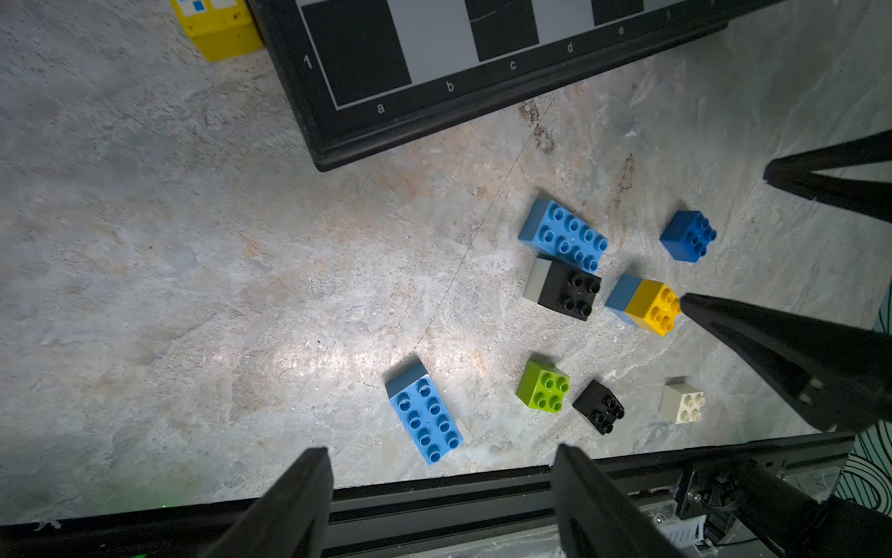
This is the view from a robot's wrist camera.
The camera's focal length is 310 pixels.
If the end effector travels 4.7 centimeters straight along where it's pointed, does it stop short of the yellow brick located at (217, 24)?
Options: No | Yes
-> Yes
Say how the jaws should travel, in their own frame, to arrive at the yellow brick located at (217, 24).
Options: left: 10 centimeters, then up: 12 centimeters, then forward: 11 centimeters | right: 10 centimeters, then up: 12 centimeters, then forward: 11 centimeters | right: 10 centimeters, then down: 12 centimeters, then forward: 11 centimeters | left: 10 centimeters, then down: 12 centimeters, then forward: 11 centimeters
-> left: 10 centimeters, then up: 12 centimeters, then forward: 11 centimeters
